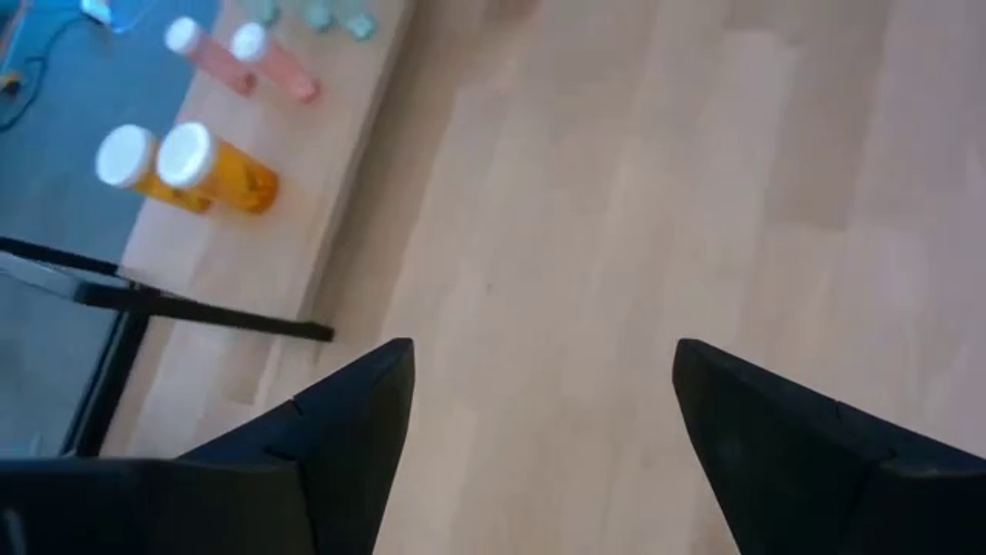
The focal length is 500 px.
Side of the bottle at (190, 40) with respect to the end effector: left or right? I'm going with left.
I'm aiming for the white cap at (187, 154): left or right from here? For the white cap at (187, 154), it's left.
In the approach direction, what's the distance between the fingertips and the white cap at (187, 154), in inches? The white cap at (187, 154) is 9.1 in ahead.
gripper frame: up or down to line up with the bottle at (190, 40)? The gripper should go up.
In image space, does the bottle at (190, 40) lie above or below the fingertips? In the image, the bottle at (190, 40) is above the fingertips.
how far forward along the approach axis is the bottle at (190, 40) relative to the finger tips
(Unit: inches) I'd say 11.8 in.
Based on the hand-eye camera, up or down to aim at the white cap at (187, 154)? That's a move up.
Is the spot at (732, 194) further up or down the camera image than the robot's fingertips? The spot at (732, 194) is further up in the camera image.
